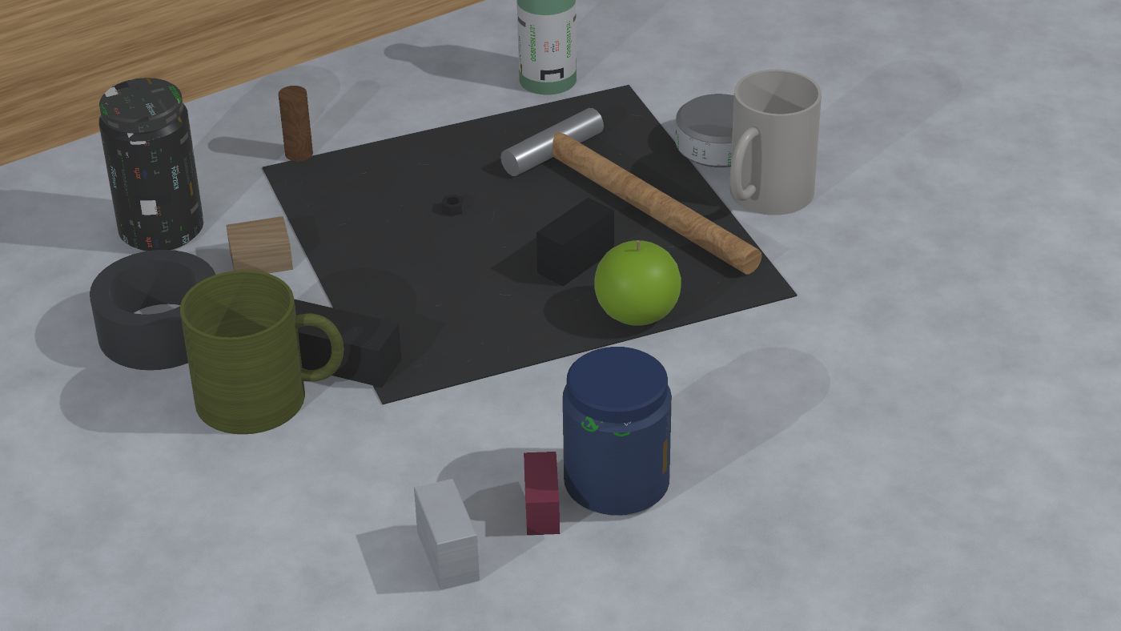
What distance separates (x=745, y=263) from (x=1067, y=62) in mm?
511

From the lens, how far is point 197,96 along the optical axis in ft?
7.193

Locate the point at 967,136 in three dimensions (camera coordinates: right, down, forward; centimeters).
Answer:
(39.9, -17.6, 205.7)

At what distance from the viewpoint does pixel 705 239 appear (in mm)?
1895

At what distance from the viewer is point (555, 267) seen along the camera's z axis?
1.867 m

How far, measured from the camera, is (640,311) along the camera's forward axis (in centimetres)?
179.0

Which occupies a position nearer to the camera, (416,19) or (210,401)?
(210,401)

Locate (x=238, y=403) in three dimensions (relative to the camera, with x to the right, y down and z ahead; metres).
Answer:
(-0.262, 0.071, 1.703)

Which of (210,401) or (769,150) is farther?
(769,150)

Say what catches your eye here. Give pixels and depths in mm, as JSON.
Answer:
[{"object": "mug", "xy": [253, 364], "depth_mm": 1681}, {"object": "block", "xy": [447, 534], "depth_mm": 1558}]

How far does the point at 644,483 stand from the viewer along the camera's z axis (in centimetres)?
162.0

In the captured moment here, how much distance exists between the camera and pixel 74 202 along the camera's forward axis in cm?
199.0

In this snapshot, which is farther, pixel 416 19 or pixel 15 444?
pixel 416 19

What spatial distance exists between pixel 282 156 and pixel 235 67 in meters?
0.200

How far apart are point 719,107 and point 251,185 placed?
18.01 inches

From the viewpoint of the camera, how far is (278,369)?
169.9 cm

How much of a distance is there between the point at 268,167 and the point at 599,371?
556 mm

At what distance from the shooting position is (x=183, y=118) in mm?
1869
